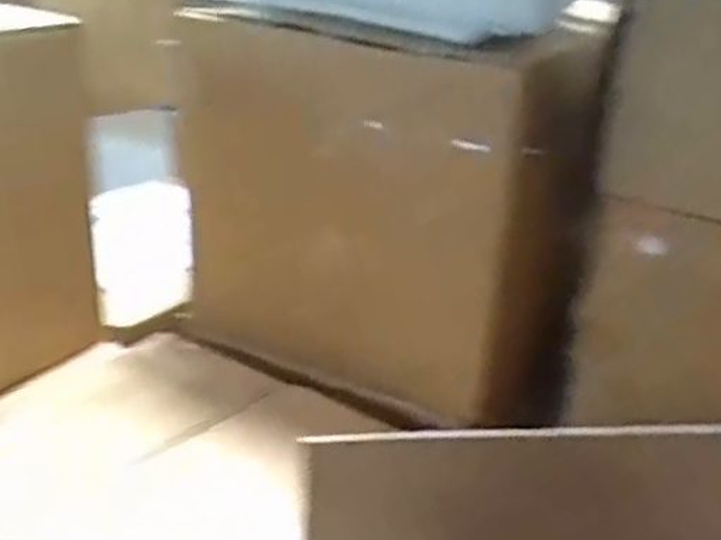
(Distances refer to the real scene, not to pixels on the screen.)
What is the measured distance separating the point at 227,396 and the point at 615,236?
49.1cm

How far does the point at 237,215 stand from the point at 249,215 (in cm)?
1.9

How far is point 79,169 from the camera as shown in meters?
0.983

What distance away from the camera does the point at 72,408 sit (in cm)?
89.5

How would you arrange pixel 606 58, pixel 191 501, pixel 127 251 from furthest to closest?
pixel 127 251
pixel 606 58
pixel 191 501

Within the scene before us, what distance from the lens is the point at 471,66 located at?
35.57 inches

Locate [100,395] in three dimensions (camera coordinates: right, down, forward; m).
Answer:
(-0.281, 0.136, 0.914)

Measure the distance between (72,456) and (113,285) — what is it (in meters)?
0.354

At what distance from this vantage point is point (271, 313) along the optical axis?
1.061 meters

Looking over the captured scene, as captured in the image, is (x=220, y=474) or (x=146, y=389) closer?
(x=220, y=474)

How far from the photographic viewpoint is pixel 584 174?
3.305 feet

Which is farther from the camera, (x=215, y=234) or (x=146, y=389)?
(x=215, y=234)

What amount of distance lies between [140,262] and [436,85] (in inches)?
18.53

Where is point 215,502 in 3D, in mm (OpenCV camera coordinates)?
(-129, 207, 750)

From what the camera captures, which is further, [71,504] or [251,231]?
[251,231]

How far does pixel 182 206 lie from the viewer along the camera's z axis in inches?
43.36

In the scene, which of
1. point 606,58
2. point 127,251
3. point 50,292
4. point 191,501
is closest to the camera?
point 191,501

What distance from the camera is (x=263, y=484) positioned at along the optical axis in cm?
75.4

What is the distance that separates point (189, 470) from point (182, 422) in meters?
0.079

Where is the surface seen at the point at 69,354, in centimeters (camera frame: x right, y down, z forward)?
(-35.1, 10.2, 102.2)

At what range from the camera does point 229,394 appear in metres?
0.906

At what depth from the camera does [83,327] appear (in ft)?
3.404

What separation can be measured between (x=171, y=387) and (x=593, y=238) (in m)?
0.534
